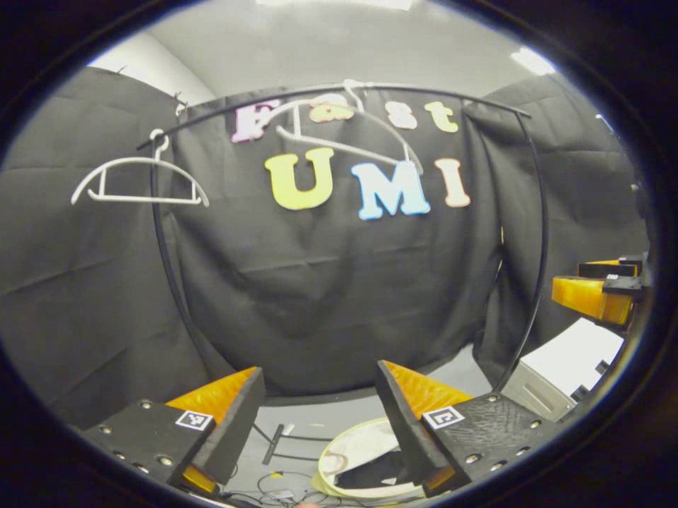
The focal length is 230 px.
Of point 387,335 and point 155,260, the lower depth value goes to point 155,260.
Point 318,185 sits ninety-seven centimetres from the camera.
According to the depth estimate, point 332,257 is ninety-seven centimetres from the camera.
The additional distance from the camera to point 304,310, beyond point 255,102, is sixty-six centimetres.
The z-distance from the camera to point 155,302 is sixty-nine centimetres.
